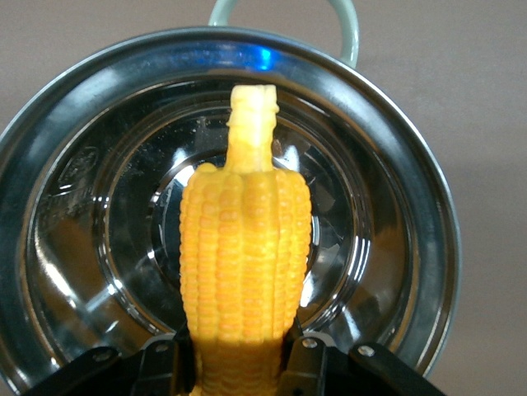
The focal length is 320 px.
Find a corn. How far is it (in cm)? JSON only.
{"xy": [244, 271], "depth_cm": 11.0}
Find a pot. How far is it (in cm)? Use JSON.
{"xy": [73, 164], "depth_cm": 16.3}
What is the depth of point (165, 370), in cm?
9.5
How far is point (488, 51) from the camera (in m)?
0.26
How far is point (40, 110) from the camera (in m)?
0.14
